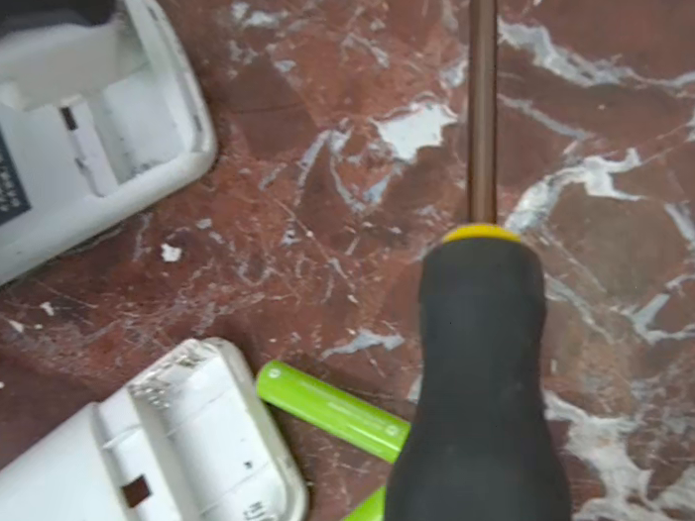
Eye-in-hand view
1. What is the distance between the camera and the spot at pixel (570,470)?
0.148 m, roughly.
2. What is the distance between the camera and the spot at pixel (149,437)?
0.176 m, roughly.
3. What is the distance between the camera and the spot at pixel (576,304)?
0.159 m, roughly.
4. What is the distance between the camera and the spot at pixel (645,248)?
0.157 m, roughly.
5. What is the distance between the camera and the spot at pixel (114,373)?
0.204 m, roughly.
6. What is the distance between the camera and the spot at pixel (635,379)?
0.148 m, roughly.
